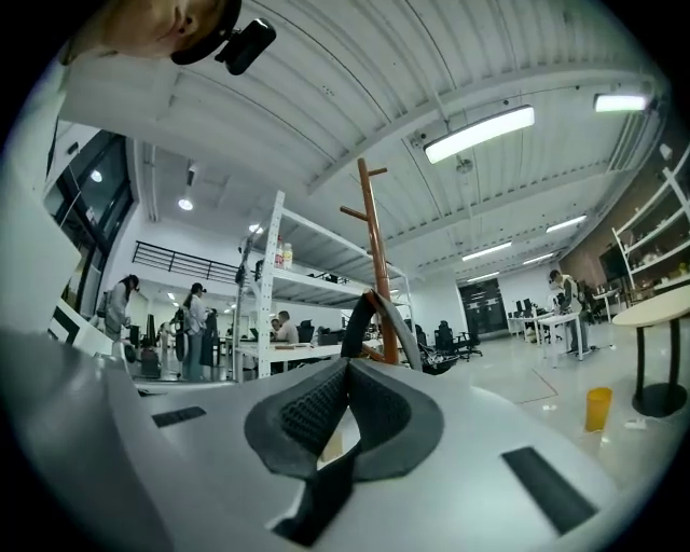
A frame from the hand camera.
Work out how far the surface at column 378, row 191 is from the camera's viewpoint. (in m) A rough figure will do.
~2.1 m

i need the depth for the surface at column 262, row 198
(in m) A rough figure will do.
~2.2 m

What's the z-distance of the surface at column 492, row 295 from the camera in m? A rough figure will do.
~4.2 m

